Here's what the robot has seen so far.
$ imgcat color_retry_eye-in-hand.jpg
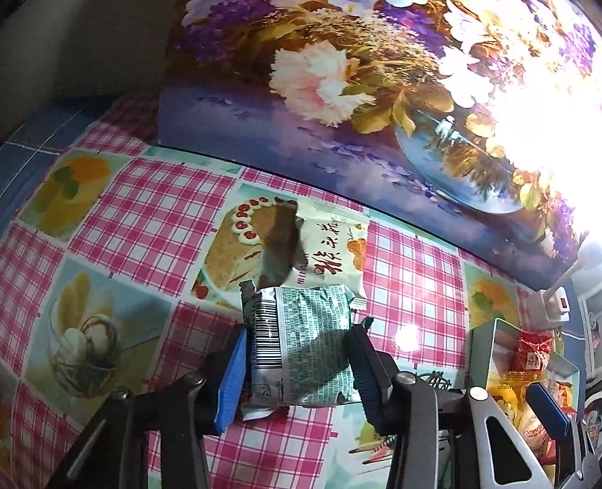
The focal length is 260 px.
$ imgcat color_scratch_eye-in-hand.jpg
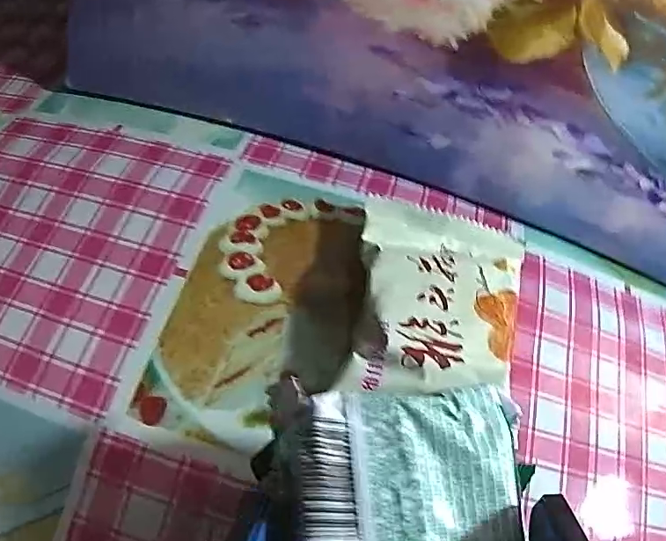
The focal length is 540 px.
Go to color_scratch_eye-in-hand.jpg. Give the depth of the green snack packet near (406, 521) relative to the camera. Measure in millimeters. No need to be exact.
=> About 102 millimeters
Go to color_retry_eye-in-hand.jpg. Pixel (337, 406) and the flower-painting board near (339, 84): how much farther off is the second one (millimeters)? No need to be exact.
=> About 33 millimeters
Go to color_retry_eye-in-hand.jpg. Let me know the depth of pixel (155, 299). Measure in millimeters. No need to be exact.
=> About 157 millimeters
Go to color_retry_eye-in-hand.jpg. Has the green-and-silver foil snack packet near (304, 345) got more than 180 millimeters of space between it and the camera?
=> No
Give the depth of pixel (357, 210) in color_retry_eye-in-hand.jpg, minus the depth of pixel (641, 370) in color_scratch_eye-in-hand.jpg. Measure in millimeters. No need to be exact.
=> 45 millimeters
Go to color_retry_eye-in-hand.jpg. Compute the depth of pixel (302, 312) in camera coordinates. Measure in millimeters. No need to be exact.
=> About 123 millimeters
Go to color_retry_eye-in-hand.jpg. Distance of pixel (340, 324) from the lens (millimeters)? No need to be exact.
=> About 124 millimeters
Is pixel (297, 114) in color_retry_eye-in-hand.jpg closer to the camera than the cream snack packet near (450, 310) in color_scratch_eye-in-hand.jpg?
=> No
